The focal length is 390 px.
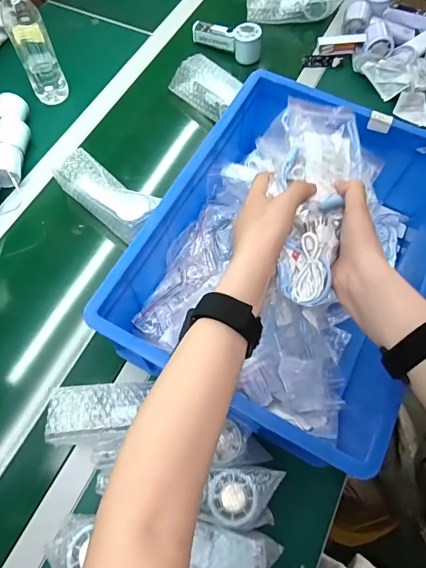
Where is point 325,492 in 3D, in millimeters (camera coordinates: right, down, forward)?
(142, 264, 507)

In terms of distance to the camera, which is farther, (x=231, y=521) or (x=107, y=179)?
(x=107, y=179)

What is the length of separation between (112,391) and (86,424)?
49 mm

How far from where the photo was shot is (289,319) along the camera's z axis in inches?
15.48

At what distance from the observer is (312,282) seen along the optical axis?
35.7 cm

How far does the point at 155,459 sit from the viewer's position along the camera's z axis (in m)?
0.254

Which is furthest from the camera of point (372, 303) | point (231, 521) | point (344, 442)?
point (344, 442)

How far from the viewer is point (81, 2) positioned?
1067mm

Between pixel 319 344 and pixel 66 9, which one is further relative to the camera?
pixel 66 9

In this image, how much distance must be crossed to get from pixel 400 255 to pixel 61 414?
21.44 inches

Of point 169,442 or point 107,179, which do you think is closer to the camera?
point 169,442

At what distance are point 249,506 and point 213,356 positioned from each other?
0.868 feet

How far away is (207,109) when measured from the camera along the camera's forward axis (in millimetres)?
765

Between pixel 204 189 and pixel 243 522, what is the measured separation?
430 mm

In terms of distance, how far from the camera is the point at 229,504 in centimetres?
45.8

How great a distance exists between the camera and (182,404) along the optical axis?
0.901ft

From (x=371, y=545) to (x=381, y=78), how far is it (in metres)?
1.124

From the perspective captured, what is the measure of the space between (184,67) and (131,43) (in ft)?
0.922

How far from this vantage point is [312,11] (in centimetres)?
87.5

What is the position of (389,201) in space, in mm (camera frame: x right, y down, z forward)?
(305, -143, 687)

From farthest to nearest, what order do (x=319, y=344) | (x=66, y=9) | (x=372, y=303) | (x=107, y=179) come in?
1. (x=66, y=9)
2. (x=107, y=179)
3. (x=319, y=344)
4. (x=372, y=303)

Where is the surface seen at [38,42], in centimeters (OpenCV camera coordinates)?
(-31.4, -43.5, 69.4)

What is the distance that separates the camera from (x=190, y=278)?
0.600 m
